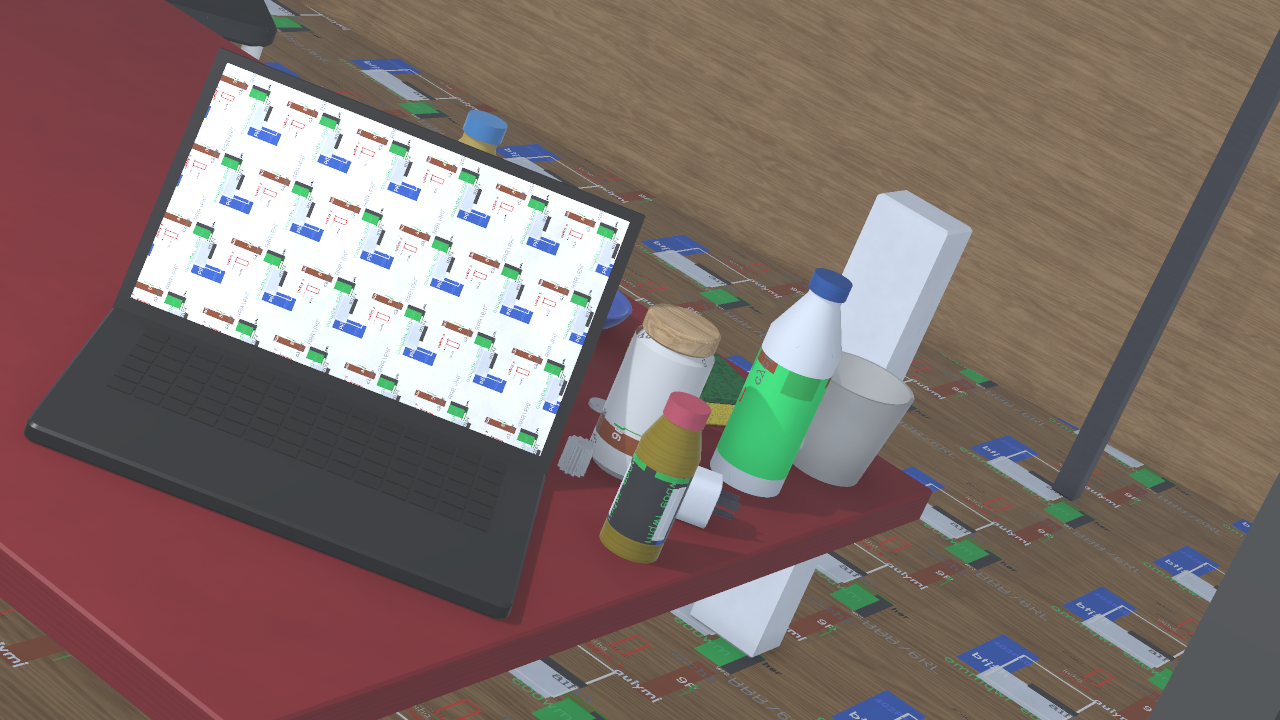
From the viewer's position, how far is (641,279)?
461.5 cm

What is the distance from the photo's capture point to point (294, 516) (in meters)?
1.631

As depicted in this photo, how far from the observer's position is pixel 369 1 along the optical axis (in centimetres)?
525.7

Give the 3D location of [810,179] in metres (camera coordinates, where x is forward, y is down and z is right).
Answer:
(4.922, -0.339, 0.320)

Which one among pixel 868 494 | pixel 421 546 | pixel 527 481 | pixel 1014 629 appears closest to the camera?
pixel 421 546

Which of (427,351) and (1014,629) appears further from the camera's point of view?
(1014,629)

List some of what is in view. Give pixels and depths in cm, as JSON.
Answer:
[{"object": "gear", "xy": [576, 456], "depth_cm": 186.9}, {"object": "laptop", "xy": [348, 335], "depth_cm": 182.4}]

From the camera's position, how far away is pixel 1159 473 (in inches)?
186.41

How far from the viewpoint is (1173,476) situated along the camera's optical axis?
186.15 inches

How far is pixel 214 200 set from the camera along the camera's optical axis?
1.823m

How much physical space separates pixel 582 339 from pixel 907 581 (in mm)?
2108

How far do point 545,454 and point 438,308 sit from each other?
0.415 ft

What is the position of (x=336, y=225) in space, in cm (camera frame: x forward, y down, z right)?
(183.1, -9.4, -21.2)

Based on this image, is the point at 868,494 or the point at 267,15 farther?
the point at 267,15

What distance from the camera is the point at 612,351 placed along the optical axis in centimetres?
211.8

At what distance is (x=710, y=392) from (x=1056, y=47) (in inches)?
109.38

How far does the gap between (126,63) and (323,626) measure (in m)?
0.893

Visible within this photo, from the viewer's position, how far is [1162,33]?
4589 mm
